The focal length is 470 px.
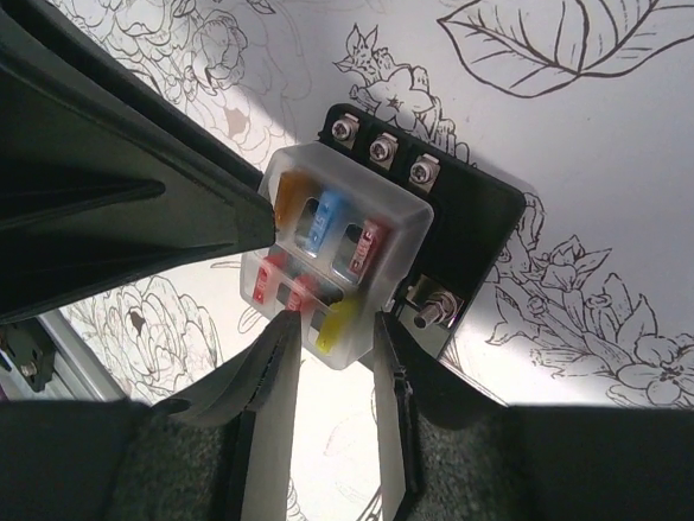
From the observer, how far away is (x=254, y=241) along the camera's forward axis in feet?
0.449

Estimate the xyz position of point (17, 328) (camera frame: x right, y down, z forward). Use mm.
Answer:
(-267, 55, 370)

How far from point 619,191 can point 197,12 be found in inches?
6.43

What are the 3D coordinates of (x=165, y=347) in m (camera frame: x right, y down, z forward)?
(-0.106, 0.051, 0.270)

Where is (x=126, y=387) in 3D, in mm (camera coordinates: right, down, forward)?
(-151, 87, 316)

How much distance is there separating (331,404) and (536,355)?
95 millimetres

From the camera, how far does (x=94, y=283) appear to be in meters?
0.118

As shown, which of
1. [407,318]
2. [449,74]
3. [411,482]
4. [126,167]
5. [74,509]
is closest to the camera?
[74,509]

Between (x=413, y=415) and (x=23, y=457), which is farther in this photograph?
(x=413, y=415)

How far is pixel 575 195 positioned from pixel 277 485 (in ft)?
0.342

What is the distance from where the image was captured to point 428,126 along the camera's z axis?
143 millimetres

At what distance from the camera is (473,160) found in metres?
0.138

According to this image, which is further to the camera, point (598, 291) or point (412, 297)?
point (412, 297)

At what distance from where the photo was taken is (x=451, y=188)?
0.451 feet

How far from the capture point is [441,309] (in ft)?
0.484

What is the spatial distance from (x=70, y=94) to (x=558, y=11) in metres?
0.115

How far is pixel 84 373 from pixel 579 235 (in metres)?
0.356

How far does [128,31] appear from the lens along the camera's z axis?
20.7cm

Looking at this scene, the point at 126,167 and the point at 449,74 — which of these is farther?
the point at 449,74

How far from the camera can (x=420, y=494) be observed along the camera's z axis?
6.9 centimetres

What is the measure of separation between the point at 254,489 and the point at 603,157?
0.371 ft

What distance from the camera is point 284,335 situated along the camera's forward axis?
114 millimetres

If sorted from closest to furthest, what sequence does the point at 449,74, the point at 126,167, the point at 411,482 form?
1. the point at 411,482
2. the point at 126,167
3. the point at 449,74
